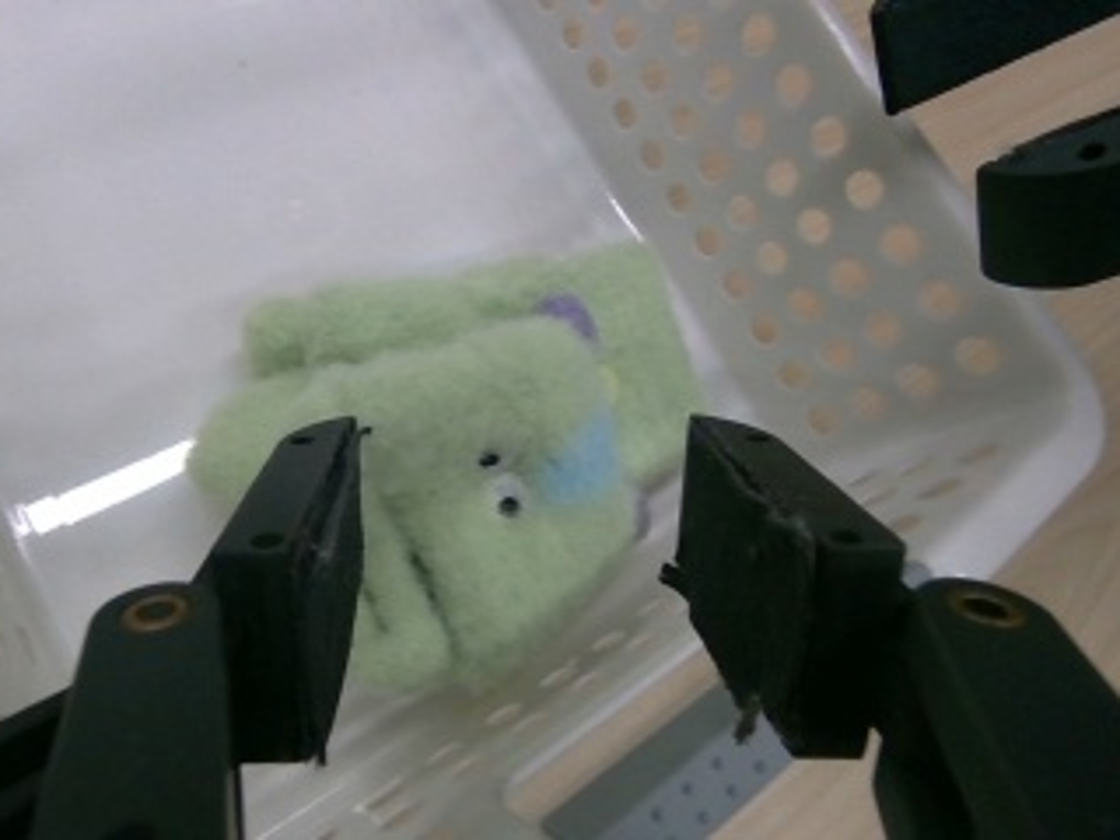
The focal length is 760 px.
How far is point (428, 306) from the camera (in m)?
0.167
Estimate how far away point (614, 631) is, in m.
0.184
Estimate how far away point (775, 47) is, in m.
0.178
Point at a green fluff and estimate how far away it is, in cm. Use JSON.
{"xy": [484, 404], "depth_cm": 14.2}
